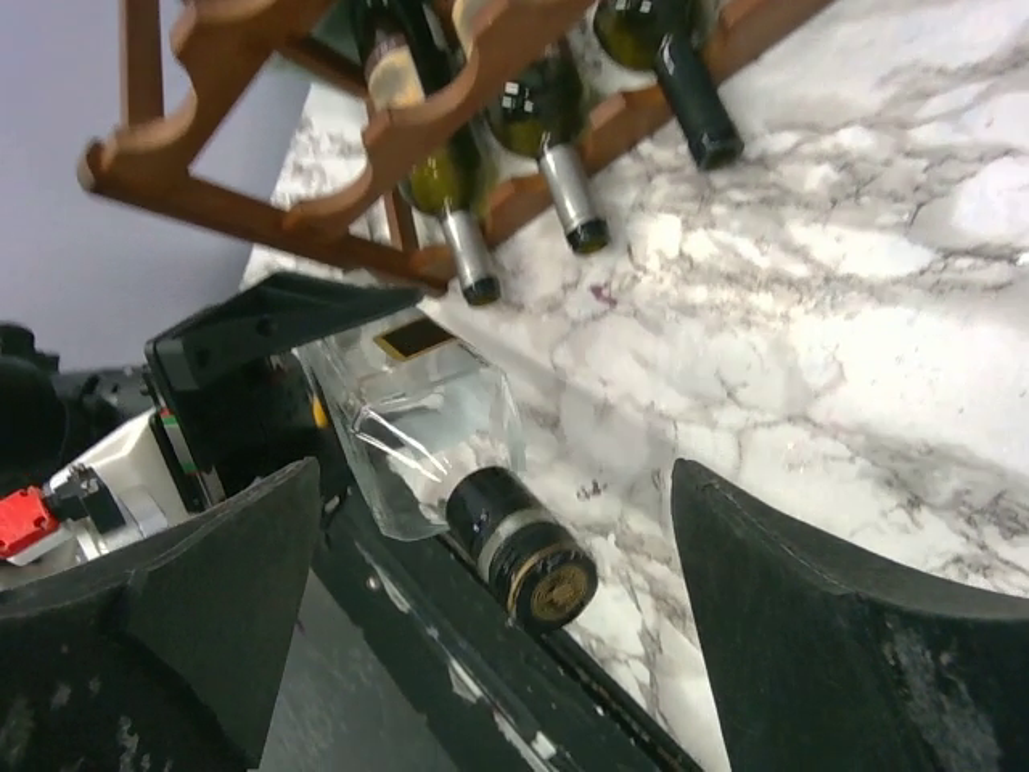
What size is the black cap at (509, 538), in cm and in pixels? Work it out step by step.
Actual span ≈ 5.5 cm
Endpoints: (463, 481), (574, 616)
Apparent span = √((574 - 463)² + (616 - 481)²) = 175 px
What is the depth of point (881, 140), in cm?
33.1
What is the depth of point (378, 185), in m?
0.406
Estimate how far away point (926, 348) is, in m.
0.307
